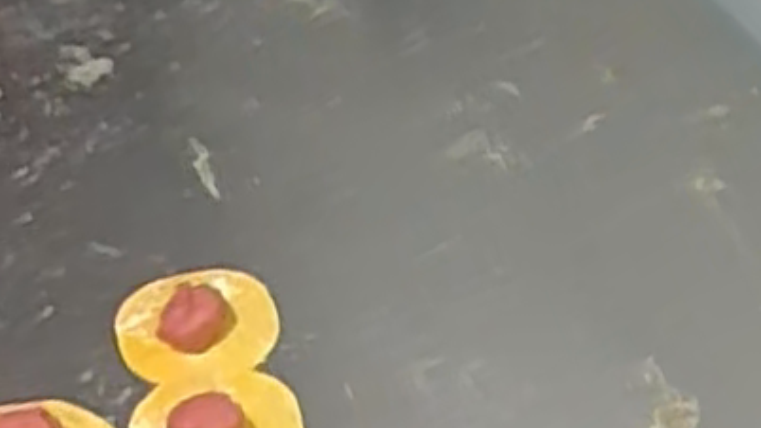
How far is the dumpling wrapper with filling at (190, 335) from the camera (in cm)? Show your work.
Edges: (114, 337), (278, 312)
Physical size ≈ 8.9 cm
Size in the image = √((278 − 114)² + (337 − 312)²) = 166 px
Focal length ≈ 1270 px
Depth = focal length × physical size ÷ size in the image = 1270 × 8.9 ÷ 166 = 68.1 cm
